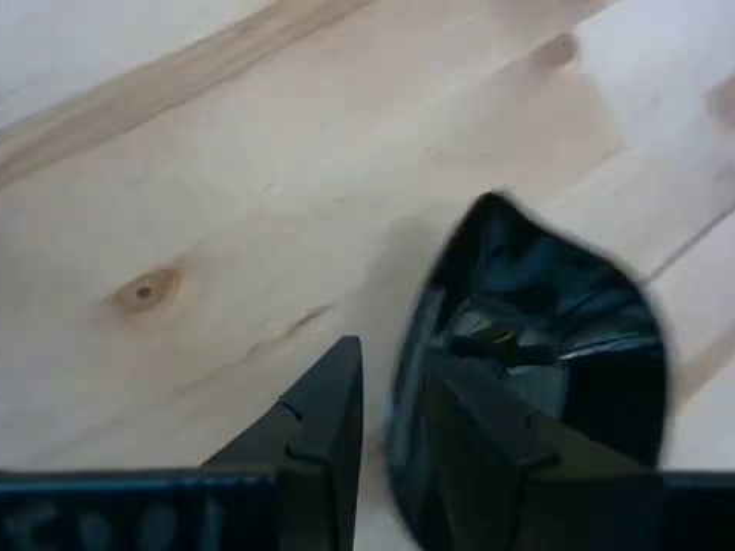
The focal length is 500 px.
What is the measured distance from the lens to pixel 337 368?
90 mm

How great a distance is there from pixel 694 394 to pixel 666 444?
22mm

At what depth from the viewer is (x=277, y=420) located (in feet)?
0.228

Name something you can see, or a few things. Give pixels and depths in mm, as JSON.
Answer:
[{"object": "glossy black mini shaped plate", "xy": [552, 328], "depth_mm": 131}]

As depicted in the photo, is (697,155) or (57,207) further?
(697,155)

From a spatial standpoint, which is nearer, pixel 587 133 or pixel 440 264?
pixel 440 264

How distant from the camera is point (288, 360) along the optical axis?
0.128m

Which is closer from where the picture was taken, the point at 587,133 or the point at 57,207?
the point at 57,207

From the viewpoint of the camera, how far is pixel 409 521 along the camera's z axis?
0.134 m

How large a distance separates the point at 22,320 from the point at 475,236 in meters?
0.109

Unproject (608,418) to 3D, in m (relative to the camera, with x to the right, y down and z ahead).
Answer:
(0.064, 0.038, 0.134)

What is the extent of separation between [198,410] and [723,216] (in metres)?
0.192

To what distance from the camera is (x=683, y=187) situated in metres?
0.179

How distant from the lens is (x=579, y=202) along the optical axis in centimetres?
16.3

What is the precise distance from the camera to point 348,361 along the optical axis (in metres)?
0.094

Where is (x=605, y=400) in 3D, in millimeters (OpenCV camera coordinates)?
(63, 33, 134)

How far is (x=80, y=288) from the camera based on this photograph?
0.112 metres
